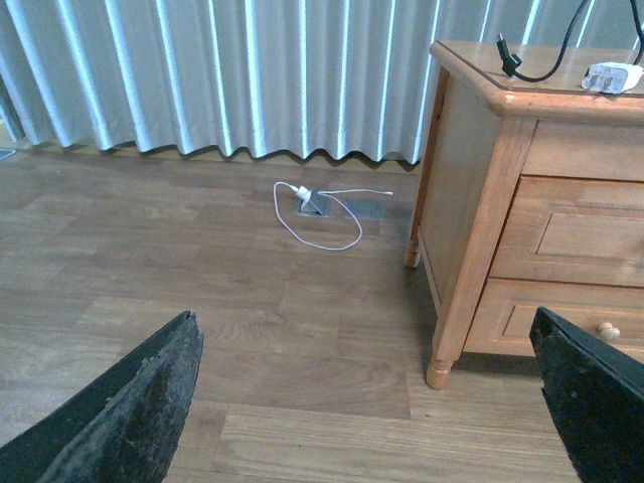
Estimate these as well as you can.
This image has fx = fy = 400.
Left or right: where is the charger relative to the jaws?
right

quick one: wrist camera frame, up or down for the fingers to point at the charger
up

How far in front of the end effector tip, along its axis, is the charger? Roughly is fine.
0.34 m

